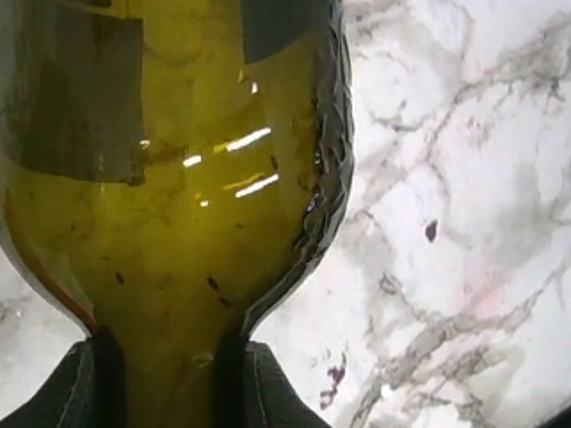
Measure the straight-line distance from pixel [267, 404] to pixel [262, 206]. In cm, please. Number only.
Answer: 3.2
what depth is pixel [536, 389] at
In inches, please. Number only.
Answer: 15.7
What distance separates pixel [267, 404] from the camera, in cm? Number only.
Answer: 10.4
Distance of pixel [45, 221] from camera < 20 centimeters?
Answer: yes
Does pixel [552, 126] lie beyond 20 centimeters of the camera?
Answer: yes
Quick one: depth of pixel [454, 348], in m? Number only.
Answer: 0.351
